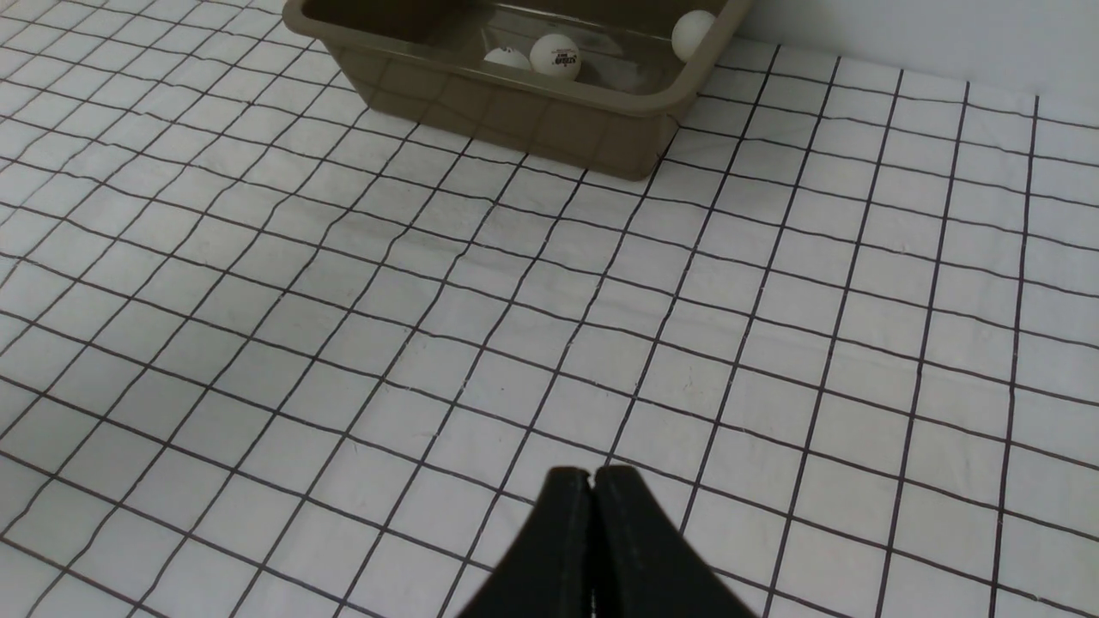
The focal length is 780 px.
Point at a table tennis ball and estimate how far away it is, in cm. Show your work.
Location: (555, 52)
Opposite edges: (531, 49), (580, 60)
Size in the image = √((580 − 531)² + (60 − 49)²) = 50 px
Actual size ≈ 3.9 cm
Depth = focal length × actual size ÷ size in the image = 780 × 3.9 ÷ 50 = 60.8 cm
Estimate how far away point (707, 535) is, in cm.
39.2
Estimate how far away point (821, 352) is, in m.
0.45
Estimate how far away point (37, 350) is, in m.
0.51
